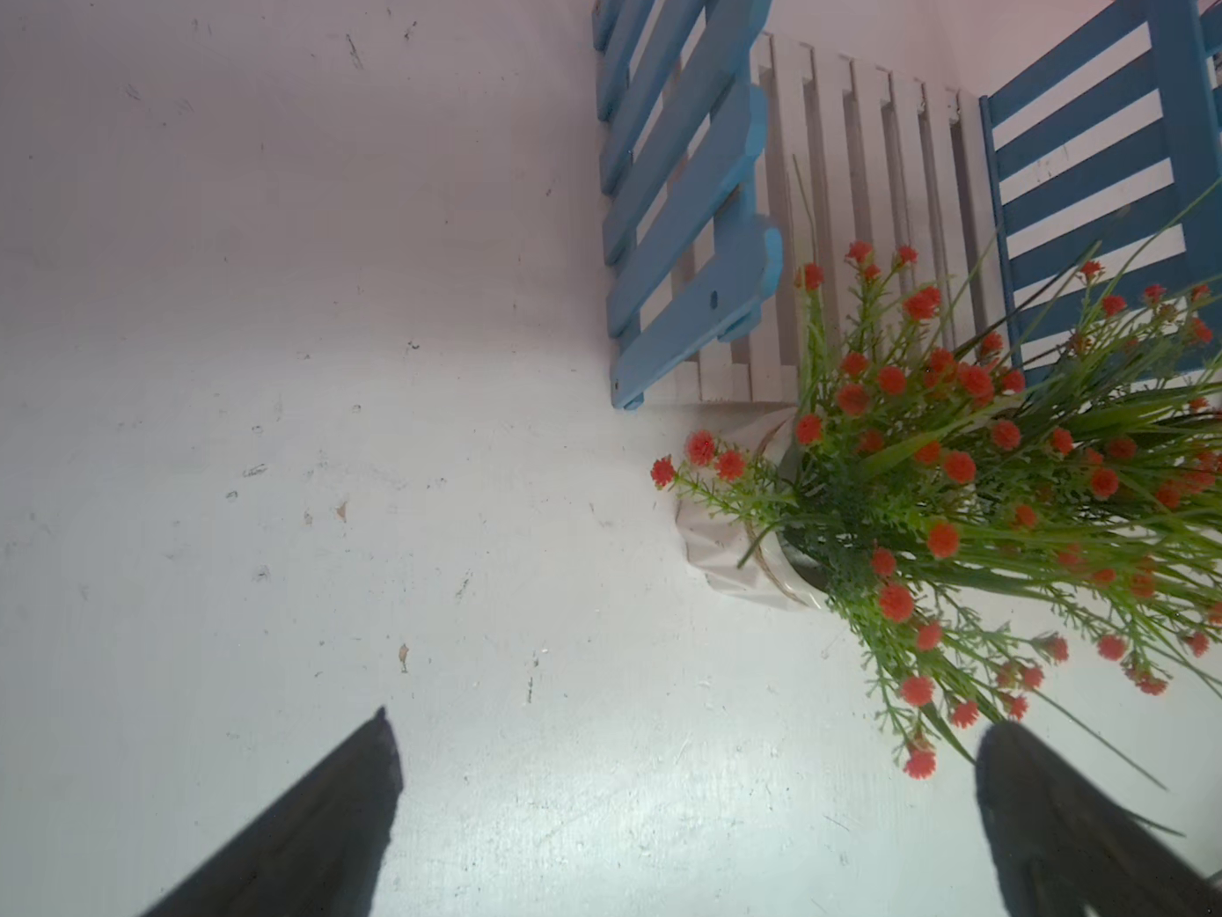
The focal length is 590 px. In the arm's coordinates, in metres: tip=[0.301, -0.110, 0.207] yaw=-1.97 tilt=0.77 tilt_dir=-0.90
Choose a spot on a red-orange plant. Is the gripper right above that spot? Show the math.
Red-orange plant: at (933, 484)
Where the gripper would land: (500, 618)
Offset right in the image ~ 0.111 m
Offset up in the image ~ 0.048 m
Image right, in the arm's axes = (cos(yaw), sin(yaw)) = (cos(-1.97), sin(-1.97)) = (-0.389, -0.921)
Image up, in the arm's axes = (-sin(yaw), cos(yaw)) = (0.921, -0.389)
Move = offset right * image right + offset up * image up = 0.111 * (-0.389, -0.921) + 0.048 * (0.921, -0.389) = (0.001, -0.121) m
Target = tip + move = (0.301, -0.110) + (0.001, -0.121) = (0.302, -0.231) m
Distance to move = sqrt(0.001**2 + (-0.121)**2) = 0.121 m
Lined up (within 0.02 m)? 0.121 >= 0.02, so no
